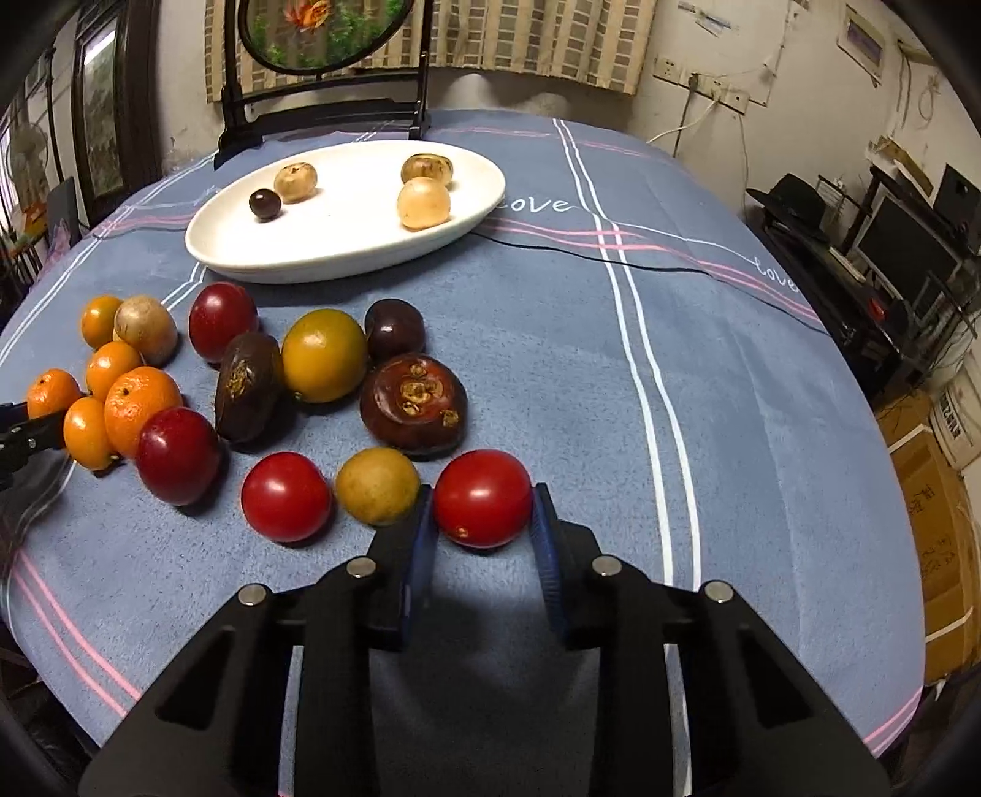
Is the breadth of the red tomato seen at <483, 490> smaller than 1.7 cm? no
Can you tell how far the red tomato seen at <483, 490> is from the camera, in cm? 10.6 cm
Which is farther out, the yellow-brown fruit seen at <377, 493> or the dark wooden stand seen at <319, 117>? the dark wooden stand
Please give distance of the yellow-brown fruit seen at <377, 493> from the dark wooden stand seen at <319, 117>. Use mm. 627 mm
